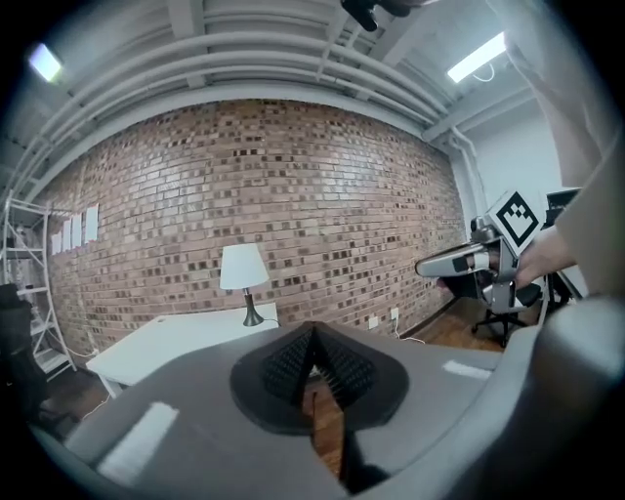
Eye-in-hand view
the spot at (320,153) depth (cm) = 102.7
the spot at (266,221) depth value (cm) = 89.8
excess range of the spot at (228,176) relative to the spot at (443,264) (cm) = 66.6
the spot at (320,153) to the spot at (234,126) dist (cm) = 69.5
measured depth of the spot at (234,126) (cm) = 83.6
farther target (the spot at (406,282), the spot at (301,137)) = spot at (406,282)
